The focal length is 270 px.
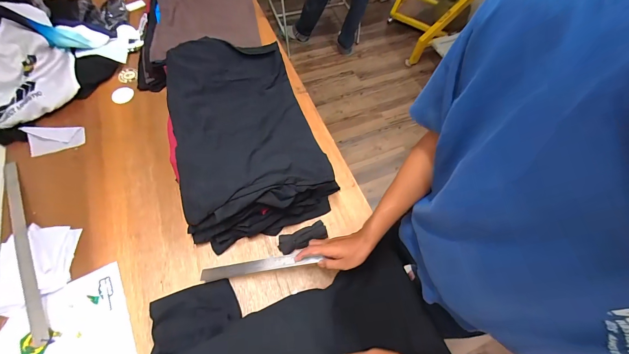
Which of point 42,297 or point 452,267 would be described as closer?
point 452,267

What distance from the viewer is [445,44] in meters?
2.00

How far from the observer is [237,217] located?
0.61 metres

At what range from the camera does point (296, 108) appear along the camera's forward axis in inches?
30.27

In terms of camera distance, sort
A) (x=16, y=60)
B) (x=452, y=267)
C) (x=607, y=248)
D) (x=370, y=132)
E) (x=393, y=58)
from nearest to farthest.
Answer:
(x=607, y=248)
(x=452, y=267)
(x=16, y=60)
(x=370, y=132)
(x=393, y=58)

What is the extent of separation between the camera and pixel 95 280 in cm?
62.4

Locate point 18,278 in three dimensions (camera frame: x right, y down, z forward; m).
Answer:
(-0.669, 0.230, 0.600)

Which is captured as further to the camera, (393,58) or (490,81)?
(393,58)

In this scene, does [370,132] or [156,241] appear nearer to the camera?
[156,241]

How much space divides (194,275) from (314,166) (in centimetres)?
39.5

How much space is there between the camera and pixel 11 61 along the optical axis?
0.76 metres

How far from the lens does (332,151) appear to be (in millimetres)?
826

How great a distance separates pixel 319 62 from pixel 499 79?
2065mm

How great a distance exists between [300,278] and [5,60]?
1028mm

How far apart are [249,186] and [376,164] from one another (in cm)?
126.4

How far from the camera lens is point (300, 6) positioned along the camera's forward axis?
2.44m

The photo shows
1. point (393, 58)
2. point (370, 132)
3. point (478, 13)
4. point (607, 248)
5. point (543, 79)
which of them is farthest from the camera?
point (393, 58)

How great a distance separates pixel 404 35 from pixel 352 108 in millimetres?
1130

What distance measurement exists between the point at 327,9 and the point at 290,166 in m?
2.27

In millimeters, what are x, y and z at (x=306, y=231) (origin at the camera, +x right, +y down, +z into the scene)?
(-21, 139, 676)

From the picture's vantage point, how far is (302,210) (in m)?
0.69

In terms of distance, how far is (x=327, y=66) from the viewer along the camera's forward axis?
6.980 feet

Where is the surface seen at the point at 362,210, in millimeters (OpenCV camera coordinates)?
(137, 94, 755)
